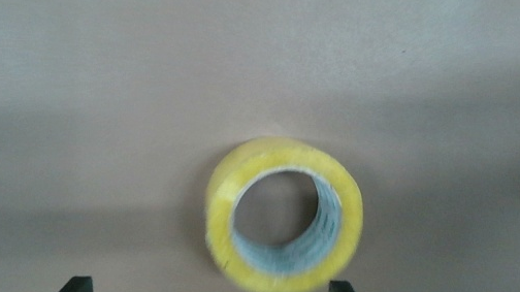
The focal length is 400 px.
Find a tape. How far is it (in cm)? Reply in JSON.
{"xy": [285, 270], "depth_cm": 28.6}
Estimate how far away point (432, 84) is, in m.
0.321
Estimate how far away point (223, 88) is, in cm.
30.3
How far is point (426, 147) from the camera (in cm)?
33.0
